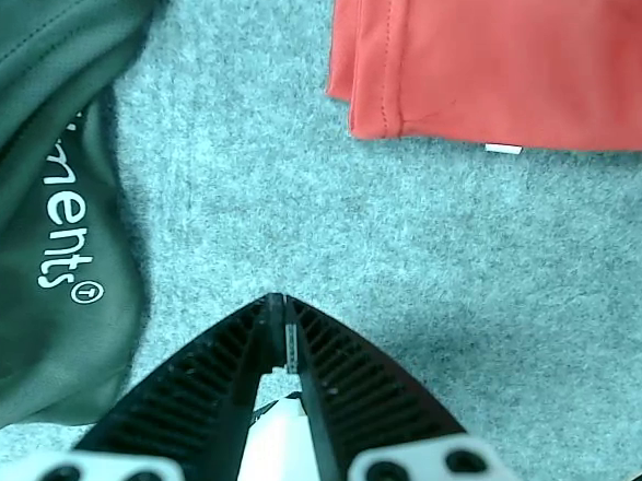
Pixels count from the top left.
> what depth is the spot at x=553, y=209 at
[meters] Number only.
0.214
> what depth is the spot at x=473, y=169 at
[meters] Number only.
0.206
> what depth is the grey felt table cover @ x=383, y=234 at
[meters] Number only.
0.216
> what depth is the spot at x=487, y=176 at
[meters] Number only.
0.207
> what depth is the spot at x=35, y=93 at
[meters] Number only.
0.159
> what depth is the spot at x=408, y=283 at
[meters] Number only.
0.227
